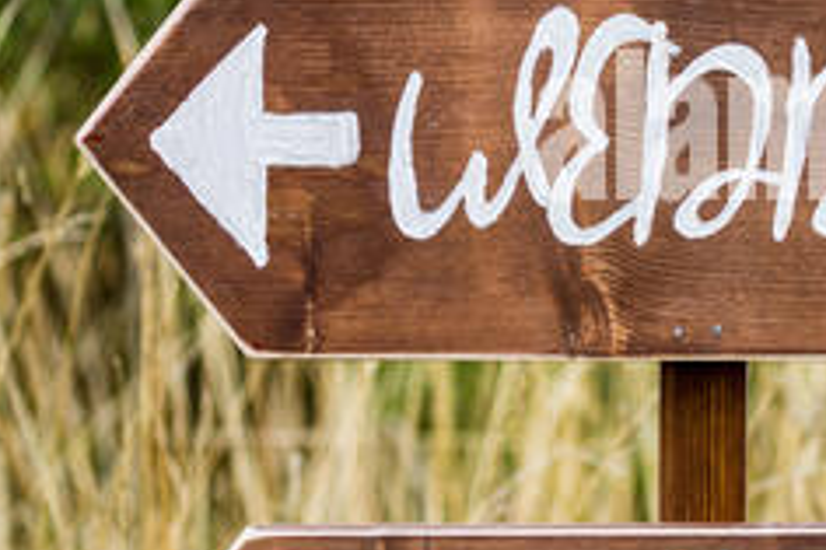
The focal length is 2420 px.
Quick check: the white painted arrow at 246,145 wider than 4 cm?
Yep.
